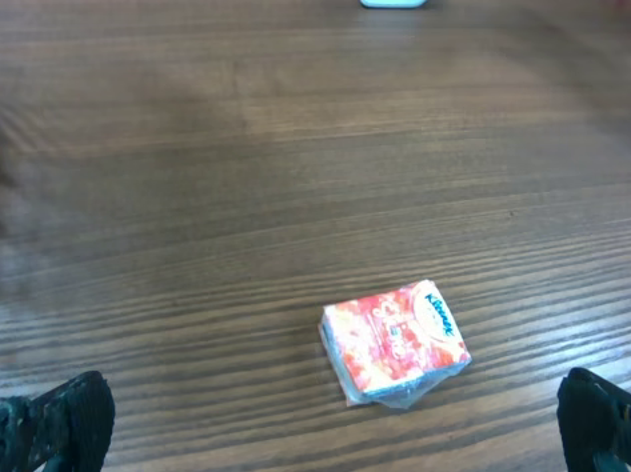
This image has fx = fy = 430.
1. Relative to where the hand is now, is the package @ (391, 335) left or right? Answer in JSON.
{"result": "right"}
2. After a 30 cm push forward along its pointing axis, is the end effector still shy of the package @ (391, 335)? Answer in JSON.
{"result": false}
